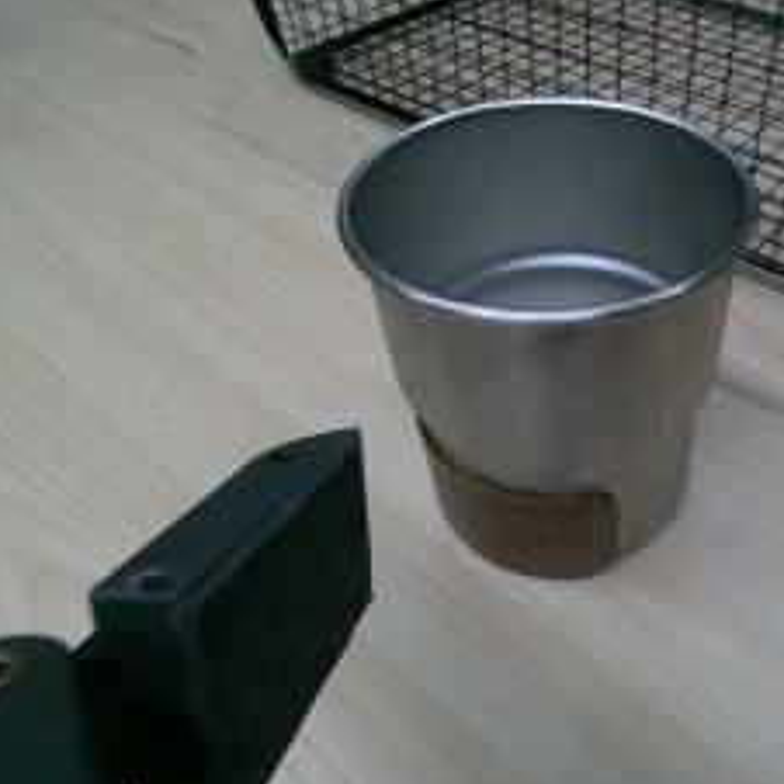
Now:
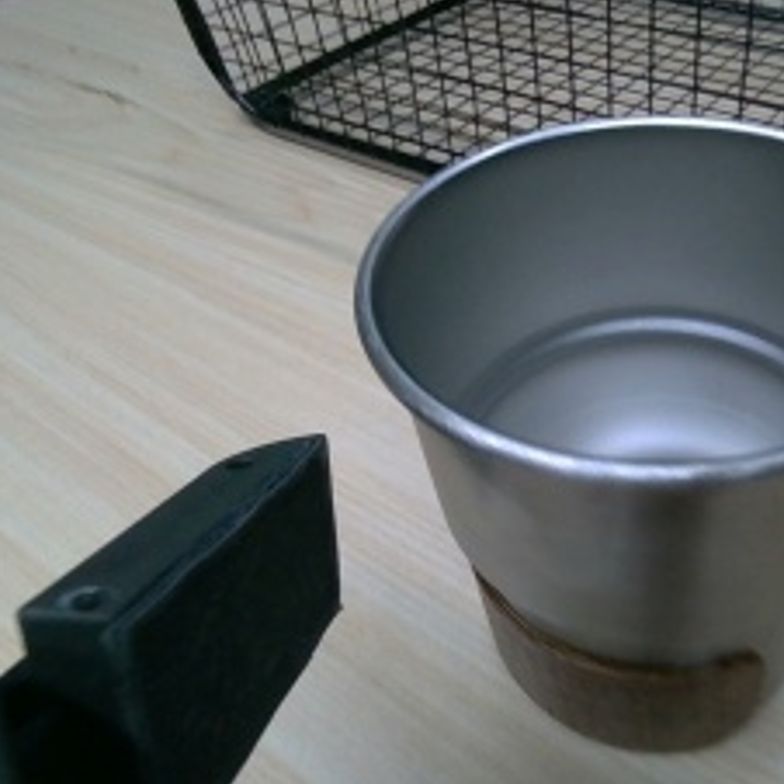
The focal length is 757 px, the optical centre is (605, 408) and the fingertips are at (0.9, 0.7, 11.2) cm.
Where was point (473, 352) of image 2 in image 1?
[434, 263]
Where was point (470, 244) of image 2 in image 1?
[431, 182]
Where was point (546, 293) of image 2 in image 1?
[494, 228]
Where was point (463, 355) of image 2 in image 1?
[425, 264]
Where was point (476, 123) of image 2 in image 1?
[482, 95]
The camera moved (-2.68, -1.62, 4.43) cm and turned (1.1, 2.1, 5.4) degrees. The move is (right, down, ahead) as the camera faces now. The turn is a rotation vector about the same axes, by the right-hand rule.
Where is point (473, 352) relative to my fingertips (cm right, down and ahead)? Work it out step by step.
Match in image 1: (434, 263)
Lens distortion: small
With the camera's turn undone = (434, 263) rotated by (-1.1, -2.1, -5.4) degrees = (393, 295)
Parallax in x = 393 − 473 = -80 px
Pixels from centre = 393 − 605 = -212 px
Depth = (focal length × move right − pixels from centre × move ahead) / parallax = (757 × (-2.68) − (-212) × 4.43) / (-80) = (-2028.76 − (-939.16)) / (-80) = -1089.6 / (-80) = 13.6 cm
Right of the camera = (x − centre x) × depth / focal length = (473 − 605) × 13.6 / 757 = -2.4 cm
Down from the camera = (y − centre y) × depth / focal length = (352 − 408) × 13.6 / 757 = -1.0 cm
Offset = (right, down, depth) − fingertips = (-2.4, -1.0, 13.6) − (0.9, 0.7, 11.2) = (-3.3, -1.7, 2.4) cm
Between the fingers? no
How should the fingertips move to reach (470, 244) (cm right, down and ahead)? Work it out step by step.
Match in image 1: (431, 182)
Lens distortion: small
With the camera's turn undone = (431, 182) rotated by (-1.1, -2.1, -5.4) degrees = (383, 214)
Parallax in x = 383 − 470 = -87 px
Pixels from centre = 383 − 605 = -222 px
Depth = (focal length × move right − pixels from centre × move ahead) / parallax = (757 × (-2.68) − (-222) × 4.43) / (-87) = (-2028.76 − (-983.46)) / (-87) = -1045.3 / (-87) = 12.0 cm
Right of the camera = (x − centre x) × depth / focal length = (470 − 605) × 12.0 / 757 = -2.1 cm
Down from the camera = (y − centre y) × depth / focal length = (244 − 408) × 12.0 / 757 = -2.6 cm
Offset = (right, down, depth) − fingertips = (-2.1, -2.6, 12.0) − (0.9, 0.7, 11.2) = (-3.0, -3.3, 0.8) cm
Between the fingers? no
